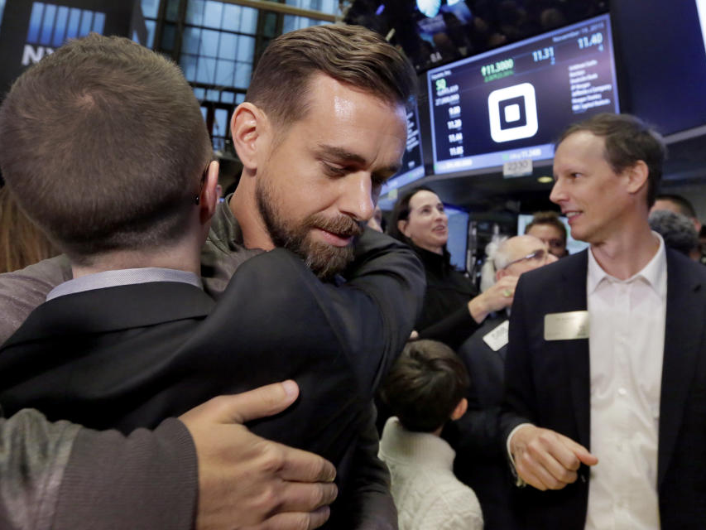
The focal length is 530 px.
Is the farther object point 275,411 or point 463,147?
point 463,147

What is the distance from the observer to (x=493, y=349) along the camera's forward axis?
95.7 inches

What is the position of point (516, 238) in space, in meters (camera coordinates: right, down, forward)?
(0.89, -0.14, 2.89)

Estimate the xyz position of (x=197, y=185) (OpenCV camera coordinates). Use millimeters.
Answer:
(-230, -117, 797)

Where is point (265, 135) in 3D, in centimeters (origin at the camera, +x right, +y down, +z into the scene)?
(-20, -30, 122)

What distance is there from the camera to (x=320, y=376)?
73cm

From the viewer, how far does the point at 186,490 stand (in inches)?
24.6

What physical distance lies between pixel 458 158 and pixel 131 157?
11.1ft

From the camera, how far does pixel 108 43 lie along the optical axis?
0.79m

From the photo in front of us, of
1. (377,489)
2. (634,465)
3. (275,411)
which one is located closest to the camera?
(275,411)

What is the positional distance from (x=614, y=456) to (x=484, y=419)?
0.62 metres

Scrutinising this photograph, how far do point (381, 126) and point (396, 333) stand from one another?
0.51 metres

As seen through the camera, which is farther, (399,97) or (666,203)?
(666,203)

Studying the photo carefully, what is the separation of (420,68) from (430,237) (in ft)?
5.23

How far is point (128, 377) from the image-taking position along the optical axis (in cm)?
65

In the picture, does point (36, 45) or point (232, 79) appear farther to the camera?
point (232, 79)

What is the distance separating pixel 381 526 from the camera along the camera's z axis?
3.15 ft

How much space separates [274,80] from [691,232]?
2339mm

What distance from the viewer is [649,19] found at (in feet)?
9.14

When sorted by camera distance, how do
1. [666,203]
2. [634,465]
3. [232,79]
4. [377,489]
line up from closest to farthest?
[377,489] < [634,465] < [666,203] < [232,79]

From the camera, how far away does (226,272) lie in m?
0.91

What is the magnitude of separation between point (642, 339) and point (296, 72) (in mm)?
1383

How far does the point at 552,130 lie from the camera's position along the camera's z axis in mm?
3253
